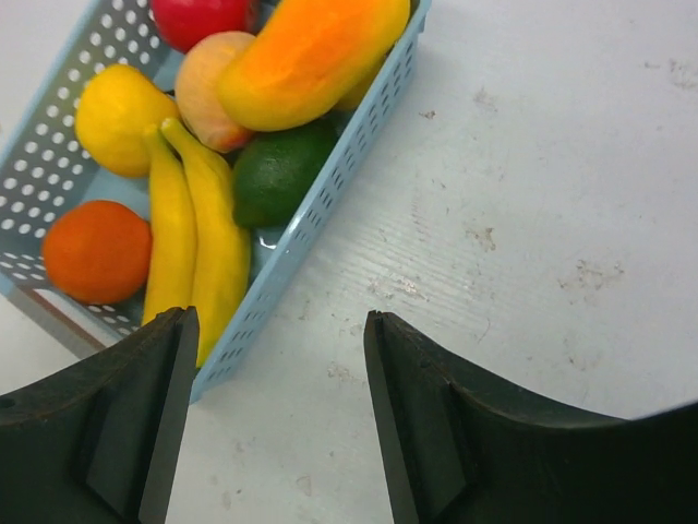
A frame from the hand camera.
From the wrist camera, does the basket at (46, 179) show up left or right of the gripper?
Left
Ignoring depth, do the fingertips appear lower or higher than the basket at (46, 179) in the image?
Lower
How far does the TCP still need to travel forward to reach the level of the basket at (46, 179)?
~7.8 in
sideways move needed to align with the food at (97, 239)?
4.9 in to the left
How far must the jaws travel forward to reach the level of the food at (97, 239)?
~5.2 in
